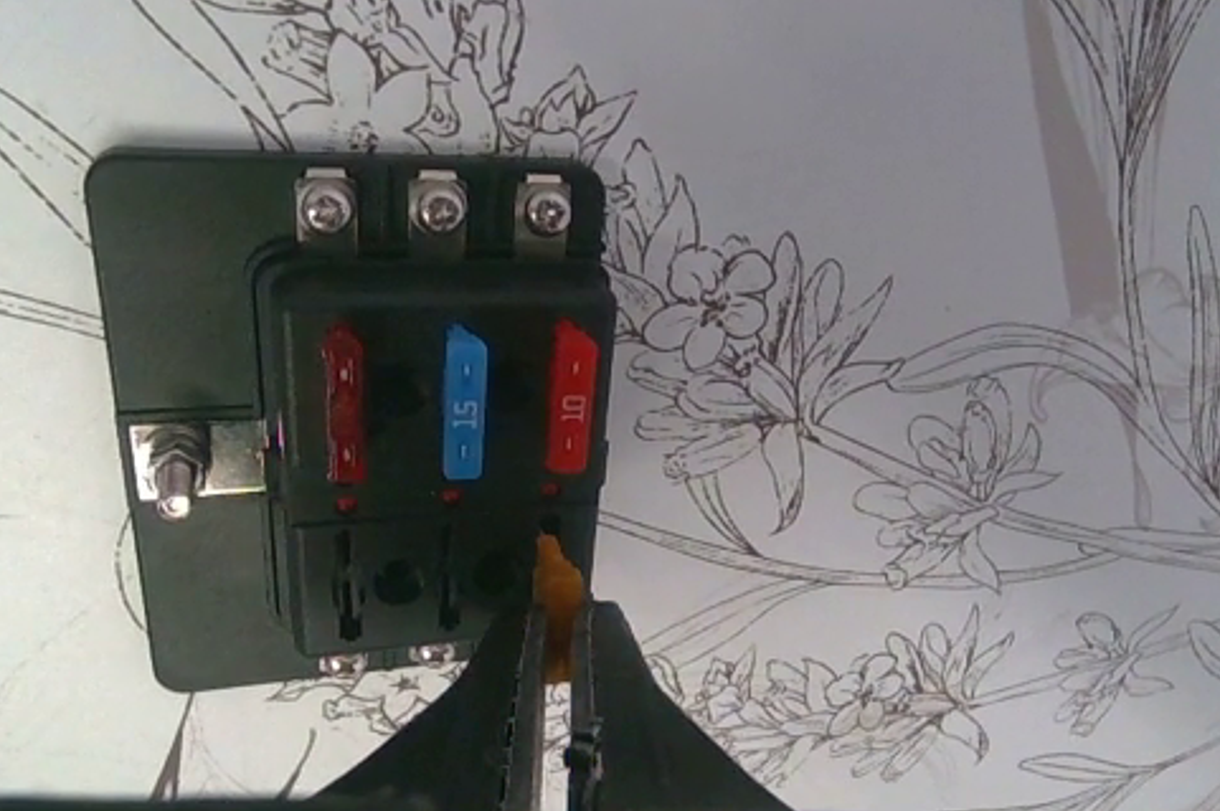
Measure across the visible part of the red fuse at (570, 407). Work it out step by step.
Physical size ≈ 2.1 cm
Edges: (566, 473), (577, 327)
Apparent size = sqrt((577 - 566)^2 + (473 - 327)^2) = 146 px
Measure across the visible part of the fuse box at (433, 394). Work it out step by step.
Physical size ≈ 6.9 cm
Edges: (118, 424), (608, 378)
Apparent size = sqrt((608 - 118)^2 + (424 - 378)^2) = 492 px
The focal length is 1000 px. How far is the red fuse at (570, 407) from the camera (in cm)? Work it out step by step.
Distance from the camera = focal length * physical size / apparent size = 1000 * 2.1 / 146 = 14.4 cm
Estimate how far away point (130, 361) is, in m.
0.136
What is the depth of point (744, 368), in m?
0.172
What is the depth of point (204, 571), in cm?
15.4
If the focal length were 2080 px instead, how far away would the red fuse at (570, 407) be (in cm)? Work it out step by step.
Distance from the camera = focal length * physical size / apparent size = 2080 * 2.1 / 146 = 29.9 cm
